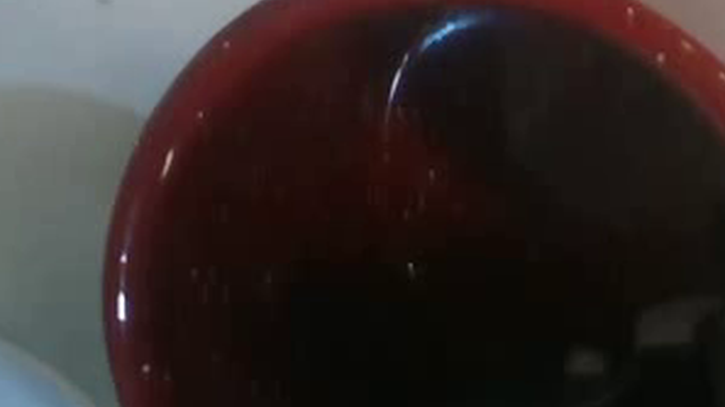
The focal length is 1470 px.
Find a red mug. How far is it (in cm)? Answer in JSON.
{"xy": [430, 176], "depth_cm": 23.4}
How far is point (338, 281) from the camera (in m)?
0.218
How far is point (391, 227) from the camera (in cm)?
23.0
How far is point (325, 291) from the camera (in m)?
0.216
